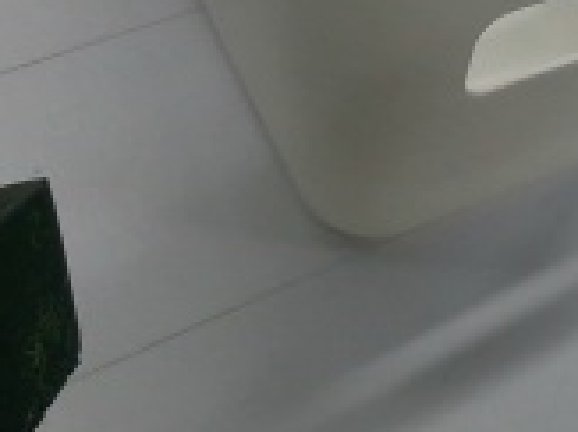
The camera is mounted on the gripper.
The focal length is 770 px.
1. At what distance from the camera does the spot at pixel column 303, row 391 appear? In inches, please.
Estimated at 6.7 in.
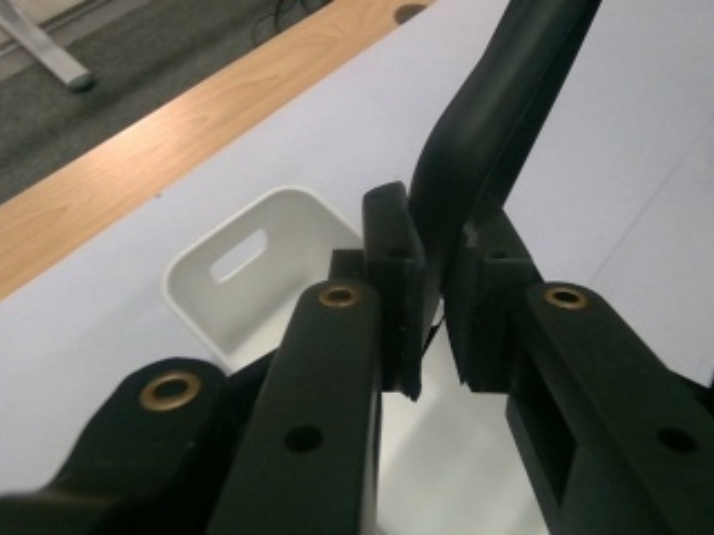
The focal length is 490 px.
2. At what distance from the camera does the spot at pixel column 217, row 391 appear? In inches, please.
Estimated at 2.6 in.
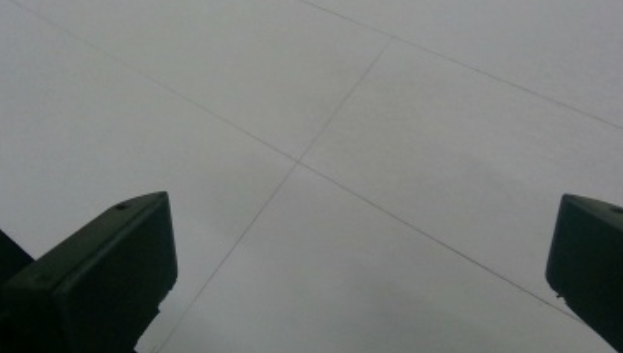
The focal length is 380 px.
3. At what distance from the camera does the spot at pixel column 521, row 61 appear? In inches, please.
Estimated at 7.7 in.
